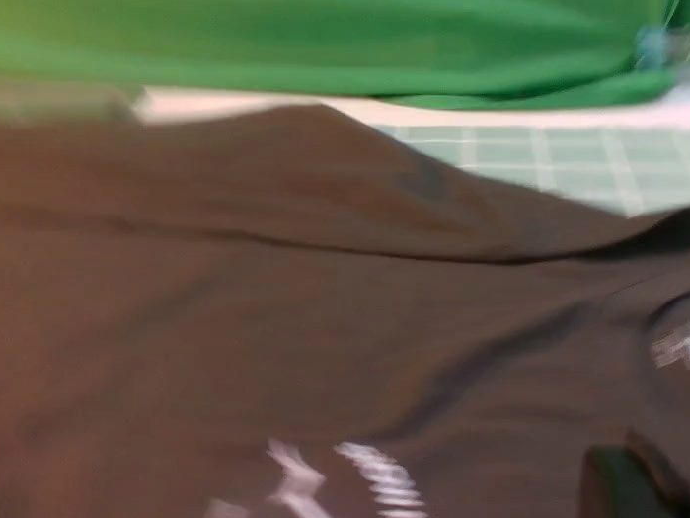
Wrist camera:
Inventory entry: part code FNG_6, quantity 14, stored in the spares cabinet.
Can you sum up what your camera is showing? A blurry close-up of dark brownish cloth with some white markings, lying on a pale green surface with white grid lines, with bright green fabric behind it.
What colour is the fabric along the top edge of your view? The fabric along the top is bright green.
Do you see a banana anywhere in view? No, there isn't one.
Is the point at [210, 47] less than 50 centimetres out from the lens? No.
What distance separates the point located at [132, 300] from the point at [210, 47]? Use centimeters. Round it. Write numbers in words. Twenty-nine centimetres.
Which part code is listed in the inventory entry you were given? The part code listed is FNG_6.
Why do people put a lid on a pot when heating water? A lid keeps the heat in, so the water boils sooner.
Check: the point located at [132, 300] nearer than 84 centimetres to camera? Yes.
